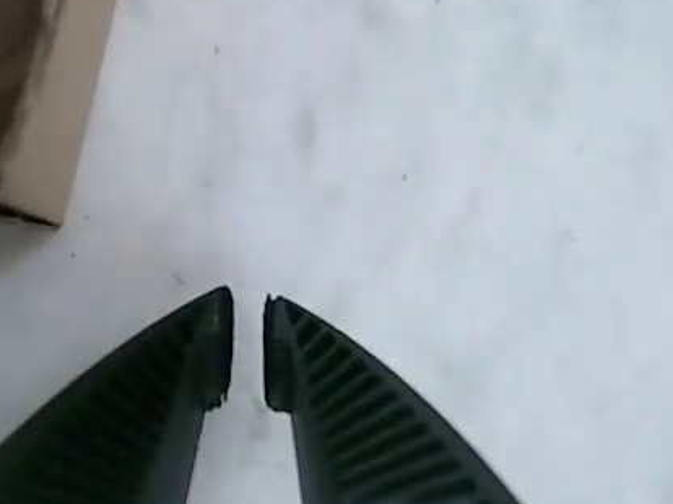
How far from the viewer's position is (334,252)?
0.514ft

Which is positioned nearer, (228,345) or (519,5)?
(228,345)

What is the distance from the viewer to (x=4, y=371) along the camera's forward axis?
0.471 ft

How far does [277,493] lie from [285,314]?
0.044m

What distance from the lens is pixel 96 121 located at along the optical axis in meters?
0.150

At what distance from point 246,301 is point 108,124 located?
0.154 ft

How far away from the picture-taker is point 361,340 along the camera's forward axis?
0.157 m

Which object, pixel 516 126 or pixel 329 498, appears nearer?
pixel 329 498

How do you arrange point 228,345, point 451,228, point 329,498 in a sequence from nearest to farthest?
point 329,498, point 228,345, point 451,228

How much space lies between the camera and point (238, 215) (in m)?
0.153

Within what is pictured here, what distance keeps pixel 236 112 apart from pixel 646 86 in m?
0.093

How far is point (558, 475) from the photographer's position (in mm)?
163

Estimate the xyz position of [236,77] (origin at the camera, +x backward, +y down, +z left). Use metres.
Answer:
(-0.155, -0.037, 0.021)

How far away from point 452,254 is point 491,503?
7.7 cm

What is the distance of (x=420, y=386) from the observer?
0.159 metres

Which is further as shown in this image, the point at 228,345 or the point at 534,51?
the point at 534,51

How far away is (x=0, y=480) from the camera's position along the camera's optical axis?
0.289 feet

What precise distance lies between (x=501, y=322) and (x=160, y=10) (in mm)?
99

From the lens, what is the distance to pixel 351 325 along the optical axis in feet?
0.515

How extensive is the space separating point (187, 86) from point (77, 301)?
0.166ft

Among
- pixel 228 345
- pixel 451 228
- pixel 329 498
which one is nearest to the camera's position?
pixel 329 498

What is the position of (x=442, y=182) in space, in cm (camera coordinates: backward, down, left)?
(-16.2, -1.5, -2.3)

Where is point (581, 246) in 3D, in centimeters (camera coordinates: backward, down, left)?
(-16.6, -0.1, -5.4)
